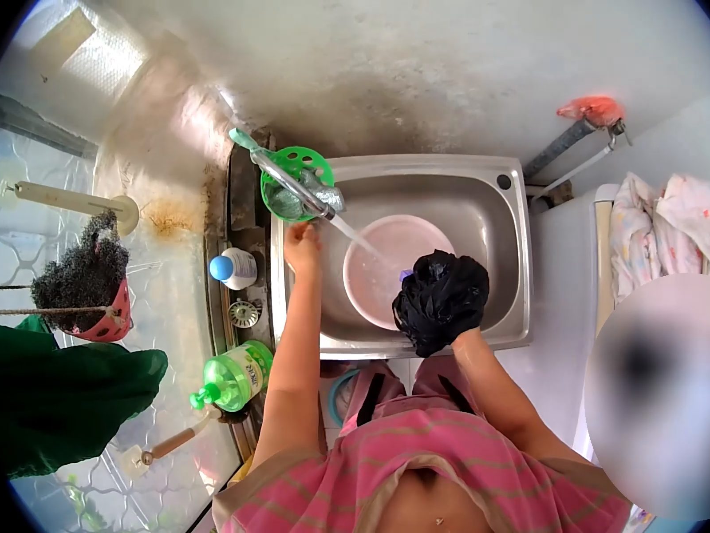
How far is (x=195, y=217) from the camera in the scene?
52.7 cm

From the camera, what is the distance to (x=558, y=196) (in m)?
1.008

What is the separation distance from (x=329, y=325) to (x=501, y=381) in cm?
41.0

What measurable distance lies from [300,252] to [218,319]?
0.978ft

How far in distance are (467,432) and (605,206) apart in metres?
0.552

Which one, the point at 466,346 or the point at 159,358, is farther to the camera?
the point at 466,346

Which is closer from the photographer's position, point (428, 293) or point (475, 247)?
point (428, 293)

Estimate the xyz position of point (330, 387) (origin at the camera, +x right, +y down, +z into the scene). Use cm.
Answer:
(-11.6, 55.0, 116.4)

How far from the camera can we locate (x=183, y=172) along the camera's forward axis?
456mm

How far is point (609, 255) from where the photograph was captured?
395mm

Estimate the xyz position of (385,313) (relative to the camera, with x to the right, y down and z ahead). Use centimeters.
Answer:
(7.1, 11.3, 64.4)

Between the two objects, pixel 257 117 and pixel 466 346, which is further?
pixel 257 117

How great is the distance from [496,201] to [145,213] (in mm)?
801

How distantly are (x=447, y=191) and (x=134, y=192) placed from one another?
753 millimetres

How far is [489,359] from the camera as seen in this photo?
41.6 centimetres

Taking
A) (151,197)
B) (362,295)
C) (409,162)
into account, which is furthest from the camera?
(362,295)

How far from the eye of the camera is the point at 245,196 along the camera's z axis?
0.613 metres

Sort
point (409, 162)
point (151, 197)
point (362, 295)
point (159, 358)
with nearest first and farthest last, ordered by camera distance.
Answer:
point (159, 358) → point (151, 197) → point (409, 162) → point (362, 295)

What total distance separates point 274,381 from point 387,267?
40.1cm

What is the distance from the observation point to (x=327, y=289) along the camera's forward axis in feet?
2.409

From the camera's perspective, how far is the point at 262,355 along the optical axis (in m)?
0.591

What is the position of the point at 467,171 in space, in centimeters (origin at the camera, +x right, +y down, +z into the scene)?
(26.2, -22.3, 57.9)

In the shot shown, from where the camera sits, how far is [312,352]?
42.2cm
